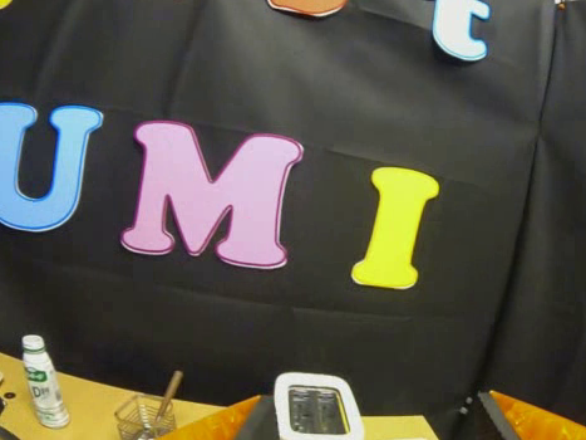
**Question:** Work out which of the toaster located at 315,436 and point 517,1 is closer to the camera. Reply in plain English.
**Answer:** Of the toaster located at 315,436 and point 517,1, the lower depth value goes to the toaster located at 315,436.

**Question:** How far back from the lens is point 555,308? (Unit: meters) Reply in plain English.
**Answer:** The z-distance from the camera to point 555,308 is 0.847 meters.

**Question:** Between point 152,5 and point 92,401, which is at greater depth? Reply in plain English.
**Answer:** Of point 152,5 and point 92,401, the camera is farther from point 152,5.

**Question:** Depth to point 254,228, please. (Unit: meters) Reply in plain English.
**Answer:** Point 254,228 appears at a camera distance of 0.911 meters.

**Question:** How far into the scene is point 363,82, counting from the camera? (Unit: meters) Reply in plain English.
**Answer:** Seen from the camera, point 363,82 lies at a depth of 0.921 meters.

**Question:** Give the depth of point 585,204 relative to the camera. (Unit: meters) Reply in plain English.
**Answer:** The camera sees point 585,204 at a depth of 0.823 meters.

